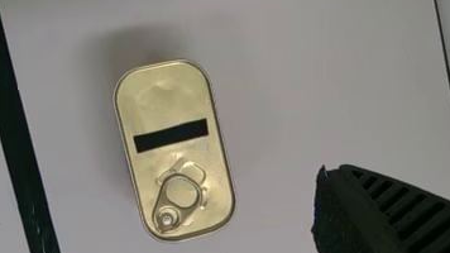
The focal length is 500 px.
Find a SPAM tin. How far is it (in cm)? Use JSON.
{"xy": [177, 152], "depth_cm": 28.3}
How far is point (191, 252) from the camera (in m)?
0.333
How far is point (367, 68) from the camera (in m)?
0.354
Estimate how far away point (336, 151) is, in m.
0.351
